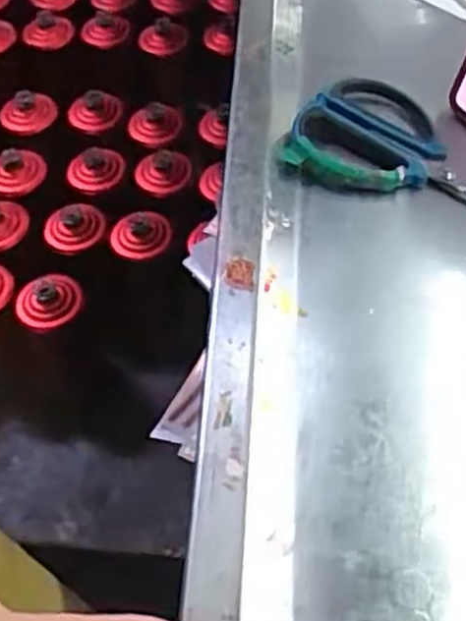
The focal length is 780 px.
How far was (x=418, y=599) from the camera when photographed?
32.9cm

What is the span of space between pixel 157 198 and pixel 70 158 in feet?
0.47

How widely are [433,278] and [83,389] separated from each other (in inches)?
27.29

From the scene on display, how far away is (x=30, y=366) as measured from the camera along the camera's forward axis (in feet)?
3.40

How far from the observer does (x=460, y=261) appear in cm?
42.9

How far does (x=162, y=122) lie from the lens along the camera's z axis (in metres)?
1.10

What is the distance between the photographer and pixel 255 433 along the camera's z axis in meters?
0.37

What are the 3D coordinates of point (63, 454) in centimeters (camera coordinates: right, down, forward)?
(-21.3, 18.1, 102.3)

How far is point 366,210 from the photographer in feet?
1.48

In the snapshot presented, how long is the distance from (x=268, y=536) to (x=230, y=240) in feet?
0.54

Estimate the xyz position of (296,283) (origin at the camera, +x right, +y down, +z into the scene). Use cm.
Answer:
(3.4, -1.5, 41.9)

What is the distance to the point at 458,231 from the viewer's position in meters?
0.44

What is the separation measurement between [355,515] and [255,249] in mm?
151

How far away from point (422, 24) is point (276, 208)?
0.23 metres

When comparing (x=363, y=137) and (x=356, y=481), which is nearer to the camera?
(x=356, y=481)

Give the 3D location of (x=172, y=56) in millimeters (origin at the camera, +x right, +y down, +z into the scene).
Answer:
(-95, -401, 1223)

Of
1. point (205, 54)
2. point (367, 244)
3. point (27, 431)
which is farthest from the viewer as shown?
point (205, 54)

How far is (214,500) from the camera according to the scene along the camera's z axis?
0.35m

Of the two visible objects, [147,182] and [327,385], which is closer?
[327,385]

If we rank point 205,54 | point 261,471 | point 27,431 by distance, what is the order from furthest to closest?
point 205,54, point 27,431, point 261,471

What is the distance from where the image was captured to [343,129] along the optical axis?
1.539ft

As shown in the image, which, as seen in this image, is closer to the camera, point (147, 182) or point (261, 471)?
point (261, 471)

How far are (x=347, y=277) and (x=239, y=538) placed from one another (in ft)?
0.50
